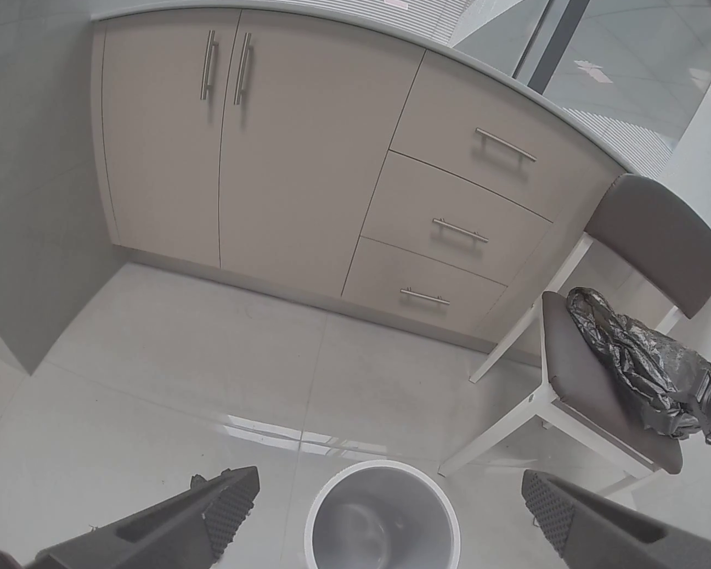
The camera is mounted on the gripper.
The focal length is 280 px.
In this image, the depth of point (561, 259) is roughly 68 cm.
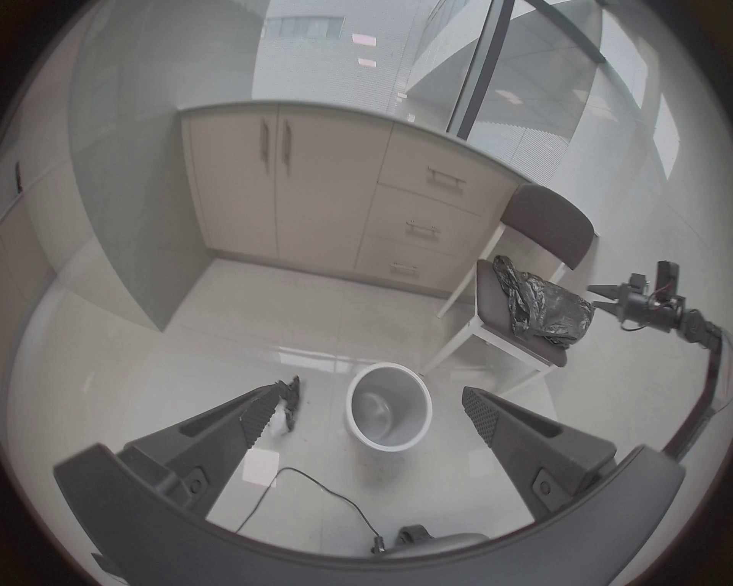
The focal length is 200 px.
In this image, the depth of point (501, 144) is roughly 83 cm.
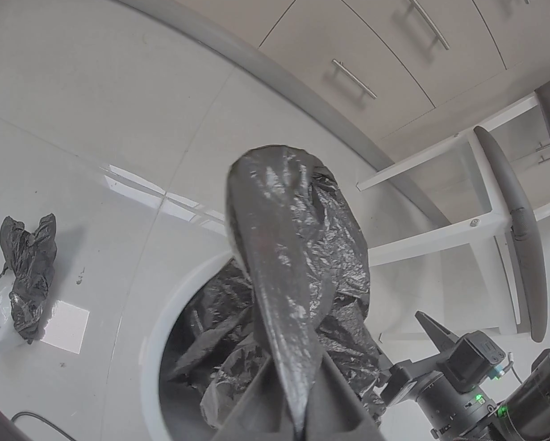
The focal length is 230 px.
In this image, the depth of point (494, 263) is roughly 26 cm.
